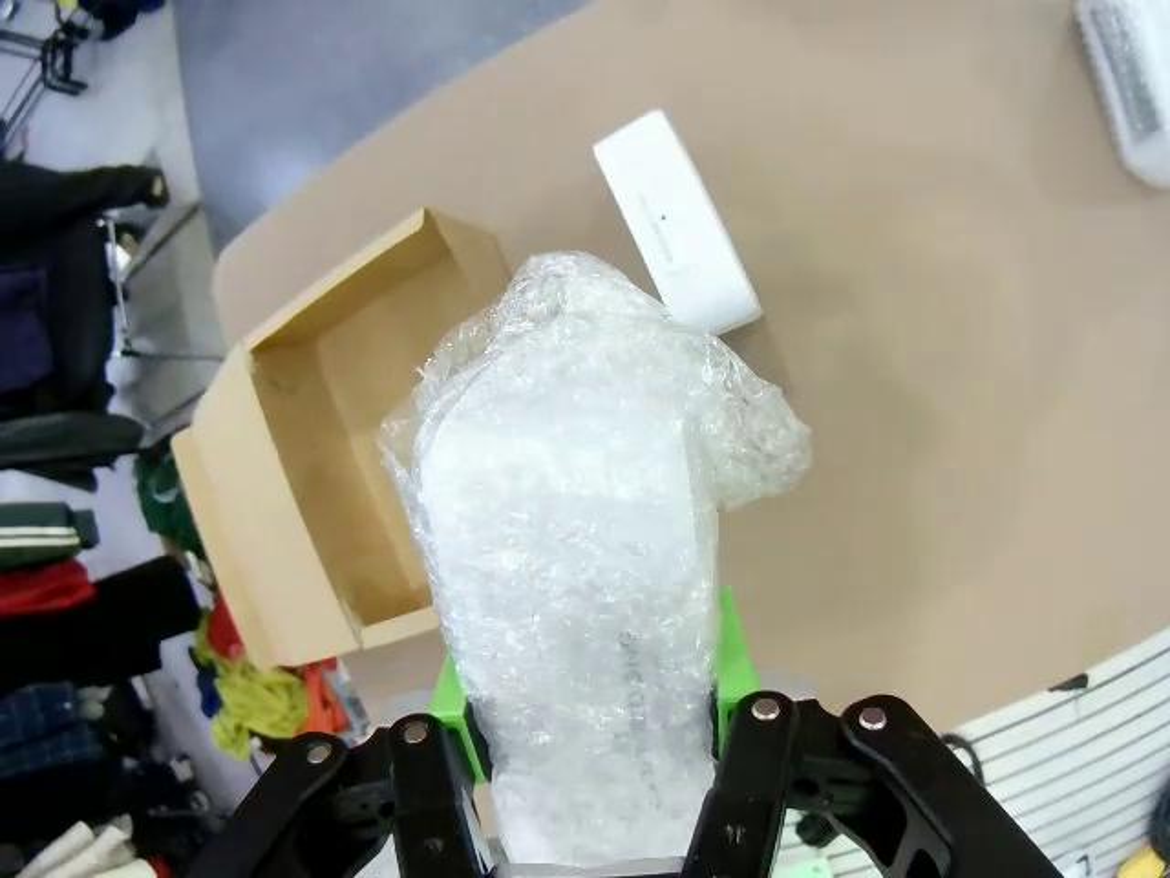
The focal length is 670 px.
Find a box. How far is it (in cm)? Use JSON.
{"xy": [313, 467], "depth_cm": 47.3}
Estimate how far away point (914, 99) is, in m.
0.369
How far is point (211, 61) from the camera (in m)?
1.672
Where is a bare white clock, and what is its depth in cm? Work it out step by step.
Location: (677, 220)
Opposite edges: (637, 246), (715, 209)
Span in the image = sqrt((715 - 637)**2 + (246 - 209)**2) = 86 px
Actual span ~ 4.9 cm
Distance from the camera = focal length * actual span / span in the image = 670 * 4.9 / 86 = 38.2 cm
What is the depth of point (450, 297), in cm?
48.1
